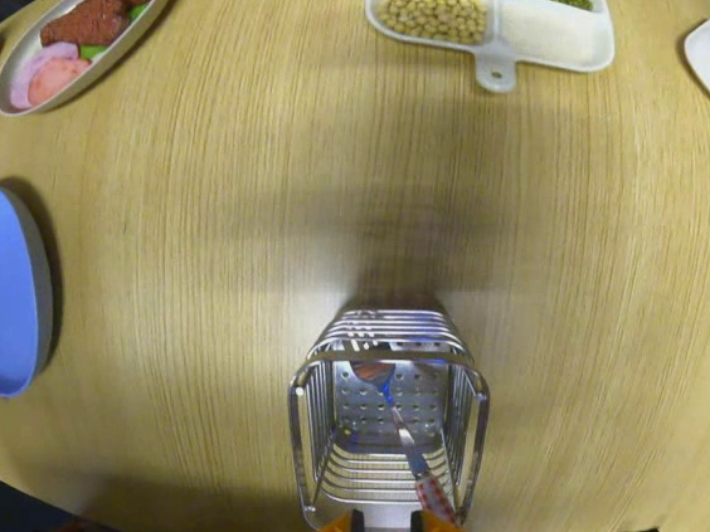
What depth does the camera see the round wooden table located at (273, 210) at? (in meters) Answer: 0.238 m.
camera-to-surface at (239, 502) minus camera-to-surface at (516, 371)? (in meters) Answer: 0.047 m.
I'd like the distance from the camera to the surface at (502, 186). (in meters) Answer: 0.215 m.
What's the camera depth reading for the surface at (512, 174)? (in meters) Answer: 0.213 m.
